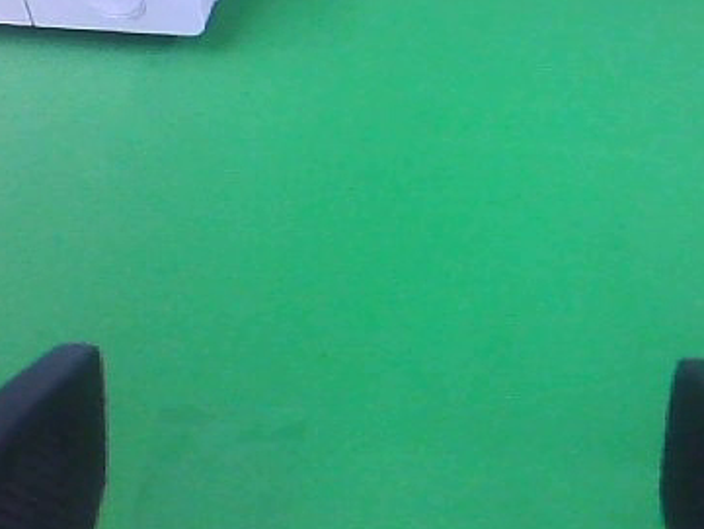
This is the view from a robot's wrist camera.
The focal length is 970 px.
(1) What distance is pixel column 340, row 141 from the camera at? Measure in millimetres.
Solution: Maybe 489 millimetres.
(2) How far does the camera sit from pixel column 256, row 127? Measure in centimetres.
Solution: 49.5 centimetres.
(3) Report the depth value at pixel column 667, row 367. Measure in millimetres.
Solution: That's 411 millimetres.
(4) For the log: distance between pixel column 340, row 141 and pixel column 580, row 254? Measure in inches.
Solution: Around 5.2 inches, point to point.
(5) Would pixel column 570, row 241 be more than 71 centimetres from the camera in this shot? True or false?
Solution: false
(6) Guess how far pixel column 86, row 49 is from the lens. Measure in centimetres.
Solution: 53.3 centimetres.
